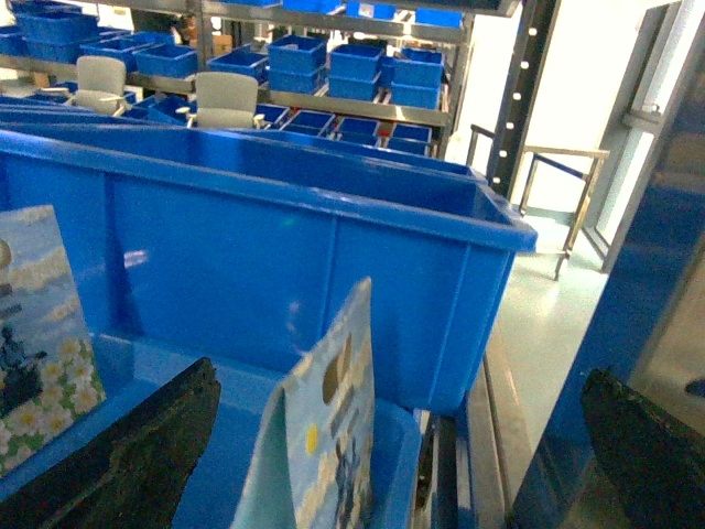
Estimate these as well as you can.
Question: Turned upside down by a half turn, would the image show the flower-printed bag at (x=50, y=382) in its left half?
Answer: no

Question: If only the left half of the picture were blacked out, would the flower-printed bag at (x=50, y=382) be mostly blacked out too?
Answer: yes

